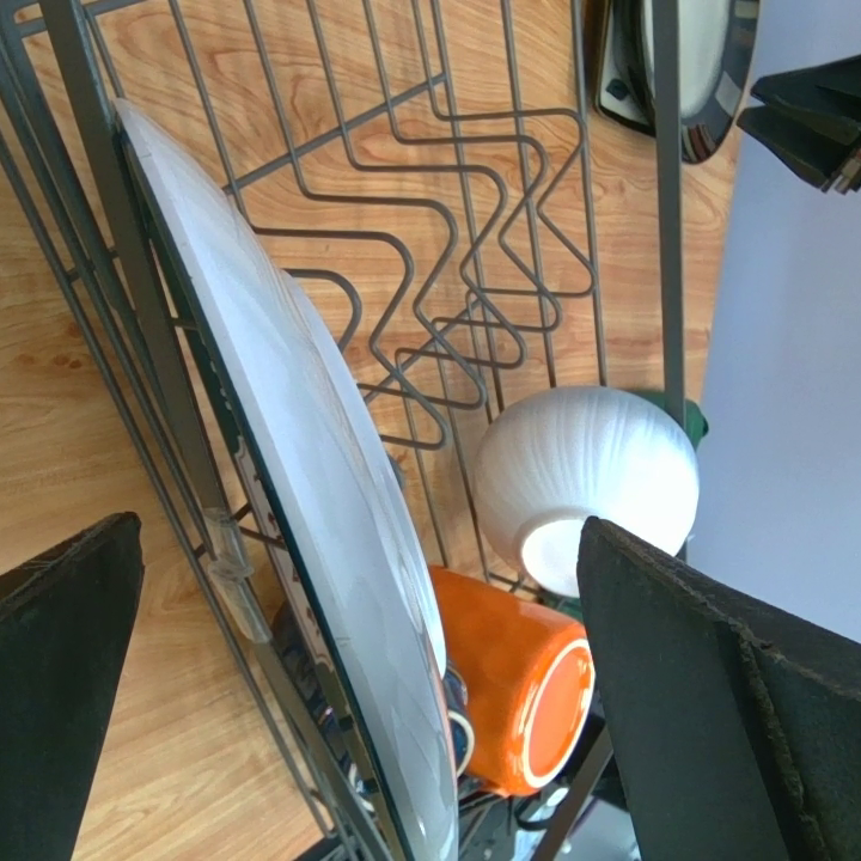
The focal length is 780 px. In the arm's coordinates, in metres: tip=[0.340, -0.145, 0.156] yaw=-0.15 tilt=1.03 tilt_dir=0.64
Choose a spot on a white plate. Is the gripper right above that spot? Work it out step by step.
White plate: pixel (328, 474)
Where the gripper would land: (358, 536)
Gap right in the picture ≈ -0.028 m
Gap up in the picture ≈ 0.021 m
Picture right, in the arm's axes = (cos(yaw), sin(yaw)) = (cos(-0.15), sin(-0.15)) = (0.989, -0.149)
Picture up, in the arm's axes = (-sin(yaw), cos(yaw)) = (0.149, 0.989)
Move = gap right × picture right + gap up × picture up = -0.028 × (0.989, -0.149) + 0.021 × (0.149, 0.989) = (-0.025, 0.025) m
Target = tip + move = (0.340, -0.145) + (-0.025, 0.025) = (0.315, -0.120) m
Distance to move = √((-0.025)² + 0.025²) = 0.035 m
Lined up (within 0.02 m)? 0.035 ≥ 0.02, so no
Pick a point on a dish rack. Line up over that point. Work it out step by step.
Dish rack: pixel (376, 129)
Where the gripper would land: (358, 536)
Gap right in the picture ≈ 0.173 m
Gap up in the picture ≈ 0.110 m
Picture right, in the arm's axes = (cos(yaw), sin(yaw)) = (cos(-0.15), sin(-0.15)) = (0.989, -0.149)
Picture up, in the arm's axes = (-sin(yaw), cos(yaw)) = (0.149, 0.989)
Move = gap right × picture right + gap up × picture up = 0.173 × (0.989, -0.149) + 0.110 × (0.149, 0.989) = (0.187, 0.083) m
Target = tip + move = (0.340, -0.145) + (0.187, 0.083) = (0.527, -0.062) m
Distance to move = √(0.187² + 0.083²) = 0.205 m
Lined up to begin with (within 0.02 m)? 0.205 ≥ 0.02, so no
